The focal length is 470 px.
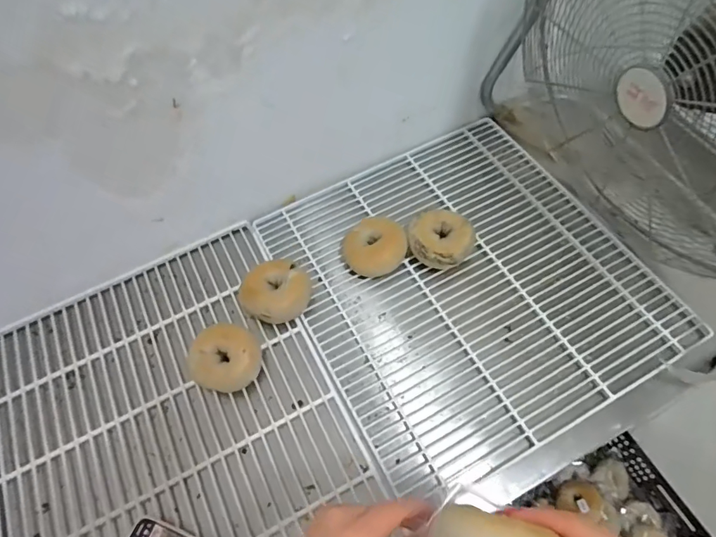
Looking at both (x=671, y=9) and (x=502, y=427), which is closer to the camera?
(x=671, y=9)

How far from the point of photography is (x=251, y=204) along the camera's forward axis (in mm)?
811

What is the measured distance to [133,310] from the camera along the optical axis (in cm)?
78.3

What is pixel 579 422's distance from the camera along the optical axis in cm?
65.3

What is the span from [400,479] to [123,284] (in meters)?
0.555

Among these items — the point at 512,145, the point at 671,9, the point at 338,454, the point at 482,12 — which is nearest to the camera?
the point at 671,9

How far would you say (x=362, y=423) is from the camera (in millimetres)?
669

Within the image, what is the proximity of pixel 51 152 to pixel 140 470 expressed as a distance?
18.13 inches

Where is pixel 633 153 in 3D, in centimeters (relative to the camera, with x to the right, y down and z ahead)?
(50.9, -21.2, 85.6)

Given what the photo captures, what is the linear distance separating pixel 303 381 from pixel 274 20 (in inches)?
19.66

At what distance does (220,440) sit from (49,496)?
0.760 ft

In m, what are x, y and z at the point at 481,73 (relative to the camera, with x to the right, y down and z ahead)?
(0.221, -0.348, 0.828)

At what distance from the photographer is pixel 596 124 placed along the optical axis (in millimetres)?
873

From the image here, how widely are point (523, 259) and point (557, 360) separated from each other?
17.7 cm

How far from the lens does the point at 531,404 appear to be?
66.6 cm

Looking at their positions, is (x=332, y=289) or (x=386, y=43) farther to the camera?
(x=332, y=289)

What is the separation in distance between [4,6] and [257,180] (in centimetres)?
37.7

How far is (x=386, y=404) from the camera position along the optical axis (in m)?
0.683

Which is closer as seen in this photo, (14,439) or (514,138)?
(14,439)

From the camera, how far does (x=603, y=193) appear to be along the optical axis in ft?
2.724

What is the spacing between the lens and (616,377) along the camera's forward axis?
26.41 inches

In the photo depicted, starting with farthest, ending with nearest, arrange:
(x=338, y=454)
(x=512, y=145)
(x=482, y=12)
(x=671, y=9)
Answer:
(x=512, y=145)
(x=482, y=12)
(x=338, y=454)
(x=671, y=9)

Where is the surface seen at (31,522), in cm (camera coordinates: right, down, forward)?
(-43.0, 33.5, 62.3)
